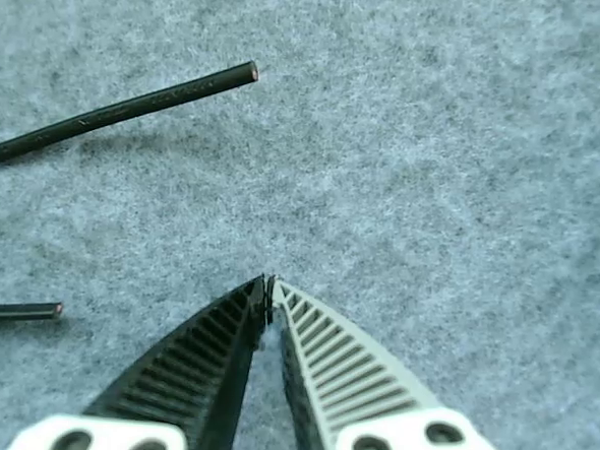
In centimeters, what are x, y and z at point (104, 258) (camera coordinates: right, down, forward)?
(-6.3, 1.1, 14.8)

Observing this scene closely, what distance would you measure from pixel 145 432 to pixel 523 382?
12.0cm

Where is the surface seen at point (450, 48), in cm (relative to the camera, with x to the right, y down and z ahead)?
(5.0, -5.9, 15.4)

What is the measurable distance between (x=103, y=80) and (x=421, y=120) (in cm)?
10.7

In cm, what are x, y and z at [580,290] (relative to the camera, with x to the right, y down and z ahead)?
(8.8, 2.0, 14.6)

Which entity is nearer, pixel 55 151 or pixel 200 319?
pixel 200 319

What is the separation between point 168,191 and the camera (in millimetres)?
150

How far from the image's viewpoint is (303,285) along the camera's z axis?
14.8 cm

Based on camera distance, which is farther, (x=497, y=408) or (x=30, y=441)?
(x=497, y=408)

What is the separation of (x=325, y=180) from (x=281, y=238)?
0.02 m

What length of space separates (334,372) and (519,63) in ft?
0.40

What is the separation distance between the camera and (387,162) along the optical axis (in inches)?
5.94

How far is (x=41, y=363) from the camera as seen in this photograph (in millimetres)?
145

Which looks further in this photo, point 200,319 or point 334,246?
point 334,246

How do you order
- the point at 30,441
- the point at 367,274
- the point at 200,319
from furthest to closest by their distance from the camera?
the point at 367,274, the point at 200,319, the point at 30,441

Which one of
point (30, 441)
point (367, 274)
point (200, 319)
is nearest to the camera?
point (30, 441)

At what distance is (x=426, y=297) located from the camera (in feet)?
0.48

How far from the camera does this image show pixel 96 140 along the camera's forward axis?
151mm

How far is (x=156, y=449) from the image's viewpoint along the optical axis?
0.233ft

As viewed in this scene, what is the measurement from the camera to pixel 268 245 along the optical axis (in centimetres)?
15.0

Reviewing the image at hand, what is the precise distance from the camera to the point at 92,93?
15.2 cm

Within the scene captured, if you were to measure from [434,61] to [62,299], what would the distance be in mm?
144

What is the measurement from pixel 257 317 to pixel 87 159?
79mm
